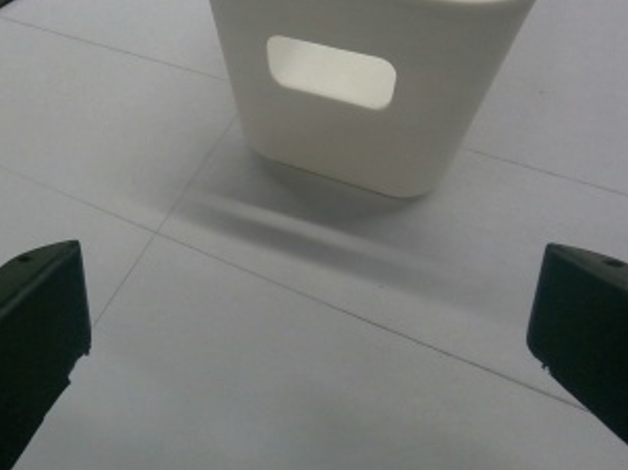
Q1. distance from point (322, 79) to point (25, 164) in centimetres?
A1. 15.1 centimetres

Q2. i need the depth for point (25, 164)
Answer in centimetres.
A2. 20.3 centimetres

Q3. Compute the depth of point (9, 79) in camera coordinates. Answer in centimetres.
A3. 23.2 centimetres

Q4. Next, the distance between point (137, 454) and point (9, 79). Answer in centimetres.
A4. 21.3 centimetres

Q5. I wonder if point (322, 79) is further away from the camera than point (137, 454). Yes or no?
A5. yes

Q6. At what distance from the camera does point (465, 195) appear in centimetres?
A6. 20.0 centimetres

Q7. What's the as-the-crow-flies distance from point (253, 336) to point (465, 195) in centimetres?
A7. 10.8 centimetres

Q8. I need to know which of point (253, 336) and point (502, 81) is farther from the camera.
A8. point (502, 81)

